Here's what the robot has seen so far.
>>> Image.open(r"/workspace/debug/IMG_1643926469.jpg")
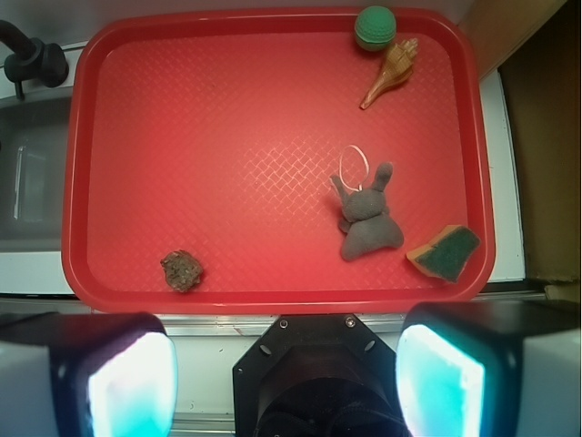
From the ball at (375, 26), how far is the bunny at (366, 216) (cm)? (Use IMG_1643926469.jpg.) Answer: 17.7cm
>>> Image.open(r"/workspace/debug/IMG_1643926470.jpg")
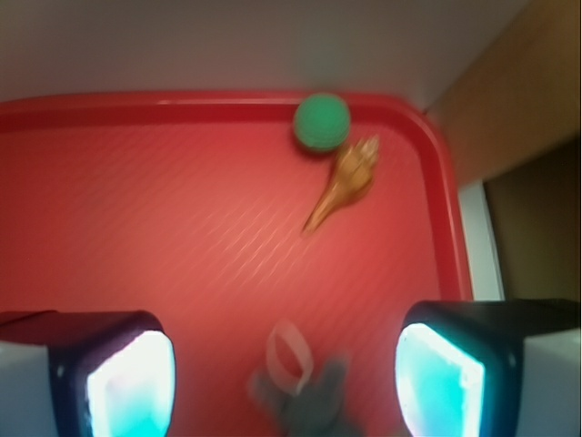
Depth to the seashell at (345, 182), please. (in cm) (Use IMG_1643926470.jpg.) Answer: 20.4cm
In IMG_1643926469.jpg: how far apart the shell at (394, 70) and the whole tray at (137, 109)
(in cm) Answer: 25.6cm
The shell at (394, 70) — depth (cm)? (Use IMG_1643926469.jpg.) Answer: 27.3cm
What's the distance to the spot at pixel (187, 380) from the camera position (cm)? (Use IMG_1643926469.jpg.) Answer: 27.4cm
